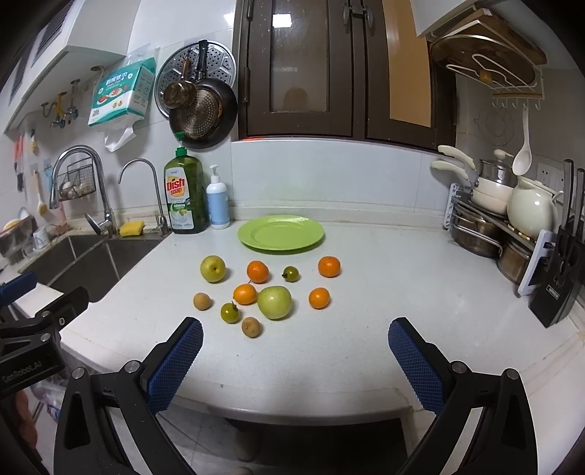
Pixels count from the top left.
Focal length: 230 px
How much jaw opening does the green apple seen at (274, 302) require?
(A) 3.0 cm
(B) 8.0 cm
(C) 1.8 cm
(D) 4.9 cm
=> (D)
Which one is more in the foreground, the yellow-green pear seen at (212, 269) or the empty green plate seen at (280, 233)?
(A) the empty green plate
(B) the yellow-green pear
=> (B)
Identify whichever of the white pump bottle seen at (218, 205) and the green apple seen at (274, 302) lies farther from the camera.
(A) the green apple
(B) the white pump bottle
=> (B)
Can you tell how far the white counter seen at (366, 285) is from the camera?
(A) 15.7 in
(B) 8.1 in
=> (A)
